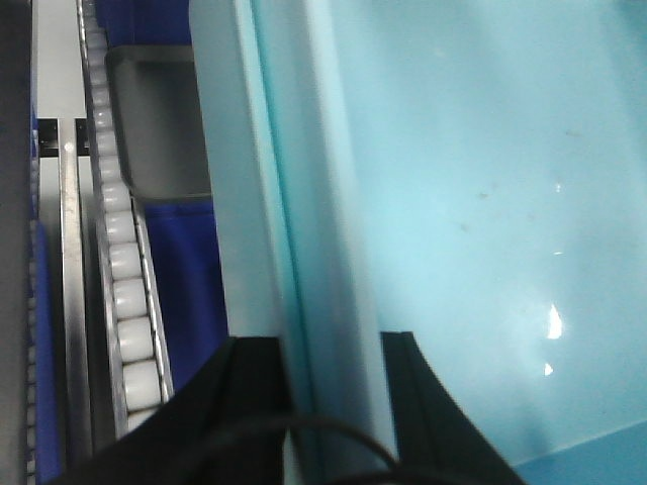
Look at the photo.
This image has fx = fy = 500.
Q1. Is the camera more than 48 centimetres away from pixel 500,263?
A1. No.

Q2. How far back from the lens is pixel 224,441, in cm?
A2. 7.6 centimetres.

Q3. Along the viewing direction, how far away is the blue bin @ 485,202, in cm? If something is missing from the image, reply None.
A3. 19.5 centimetres.

